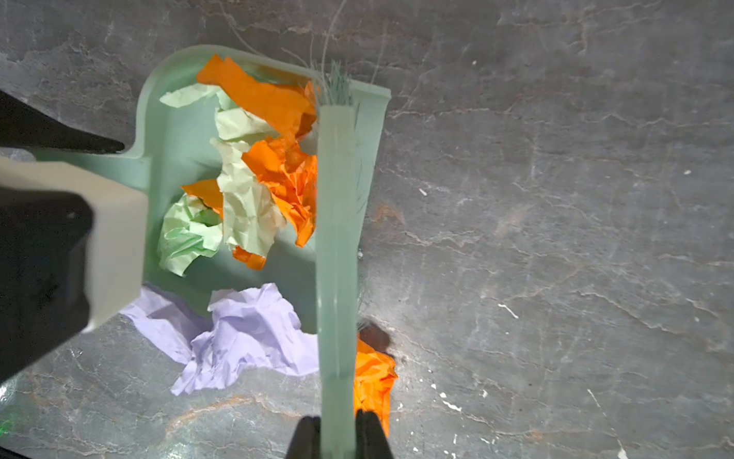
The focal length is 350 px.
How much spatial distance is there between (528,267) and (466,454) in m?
0.13

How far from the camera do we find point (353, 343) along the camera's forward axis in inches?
3.10

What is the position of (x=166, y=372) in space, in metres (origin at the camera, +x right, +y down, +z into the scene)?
(-0.144, 0.096, 0.234)

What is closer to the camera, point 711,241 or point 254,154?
point 254,154

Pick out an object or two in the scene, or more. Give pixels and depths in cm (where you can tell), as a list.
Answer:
- tabletop [603, 194]: 22.0 cm
- brush [337, 220]
- lilac scrap [248, 339]: 18.3 cm

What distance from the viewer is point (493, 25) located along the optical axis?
0.20m

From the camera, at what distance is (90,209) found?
0.07 m

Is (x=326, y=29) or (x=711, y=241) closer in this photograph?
(x=326, y=29)

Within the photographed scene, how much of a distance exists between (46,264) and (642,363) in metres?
0.31

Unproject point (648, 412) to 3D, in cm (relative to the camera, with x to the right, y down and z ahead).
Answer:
(18.7, 11.5, 25.0)

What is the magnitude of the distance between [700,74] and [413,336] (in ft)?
0.69

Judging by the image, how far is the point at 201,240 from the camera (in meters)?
0.19

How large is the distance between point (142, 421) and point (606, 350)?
0.33 metres

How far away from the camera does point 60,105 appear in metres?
0.20

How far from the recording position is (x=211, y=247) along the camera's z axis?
0.19 meters

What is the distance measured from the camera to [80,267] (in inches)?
2.68

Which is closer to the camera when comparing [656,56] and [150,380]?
[656,56]

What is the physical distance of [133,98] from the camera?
7.78 inches
